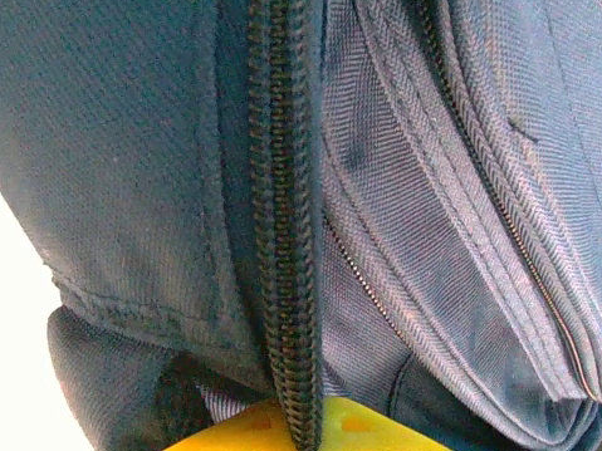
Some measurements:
What is the depth value of pixel column 301, row 151 in cm?

Roughly 6.2 cm

Find the distance between pixel column 288, row 395 and the camera. (Unit: cm)

Roughly 7.3 cm

Give me the depth of pixel column 238, row 273. (Unit: cm)

Roughly 7.1 cm

Please tell me the depth of pixel column 148, row 131 as seen from the camera. (Unit: cm)

Roughly 6.6 cm

How far does the camera sit from pixel column 287, row 392 in cm?

Roughly 7.3 cm

